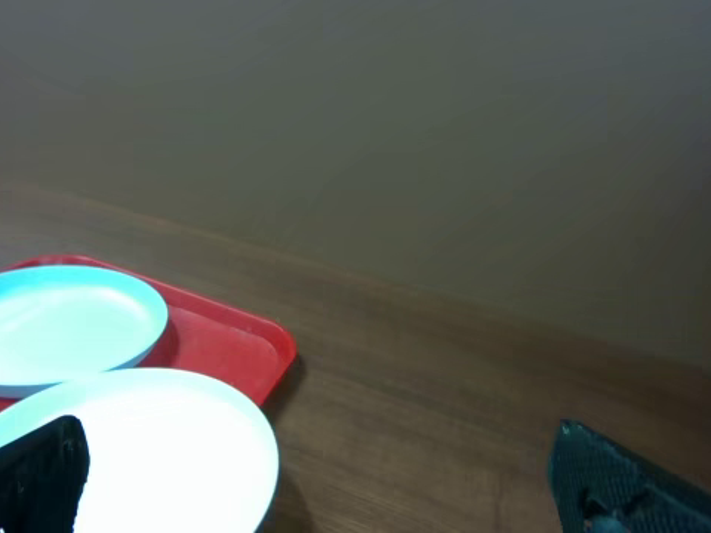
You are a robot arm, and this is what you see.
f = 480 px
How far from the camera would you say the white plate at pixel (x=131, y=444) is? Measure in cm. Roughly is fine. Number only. 31
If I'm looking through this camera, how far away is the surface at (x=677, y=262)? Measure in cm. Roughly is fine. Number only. 56
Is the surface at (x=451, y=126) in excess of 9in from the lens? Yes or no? yes
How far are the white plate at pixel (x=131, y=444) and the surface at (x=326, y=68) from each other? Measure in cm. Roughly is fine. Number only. 45
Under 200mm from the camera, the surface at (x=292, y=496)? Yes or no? no
